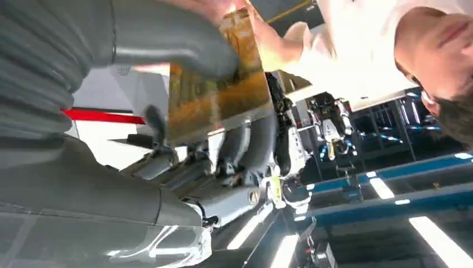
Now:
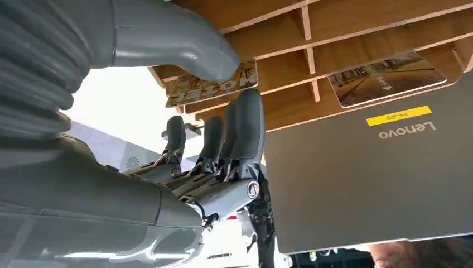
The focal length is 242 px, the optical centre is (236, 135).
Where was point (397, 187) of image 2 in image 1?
out of view
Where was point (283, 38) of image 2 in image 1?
out of view
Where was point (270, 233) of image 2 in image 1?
[282, 128]
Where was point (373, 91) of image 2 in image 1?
out of view
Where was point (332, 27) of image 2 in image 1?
out of view
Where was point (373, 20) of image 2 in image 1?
out of view
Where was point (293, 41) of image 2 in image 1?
out of view
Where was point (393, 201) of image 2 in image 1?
out of view
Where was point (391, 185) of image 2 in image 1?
out of view
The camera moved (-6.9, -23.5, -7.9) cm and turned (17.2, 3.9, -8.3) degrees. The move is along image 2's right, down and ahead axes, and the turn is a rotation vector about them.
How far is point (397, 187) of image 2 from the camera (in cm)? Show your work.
In image 1: out of view, so can't triangulate
Depth by eye: about 26.5 cm
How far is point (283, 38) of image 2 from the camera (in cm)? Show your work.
In image 1: out of view, so can't triangulate
Depth by eye: about 15.2 cm
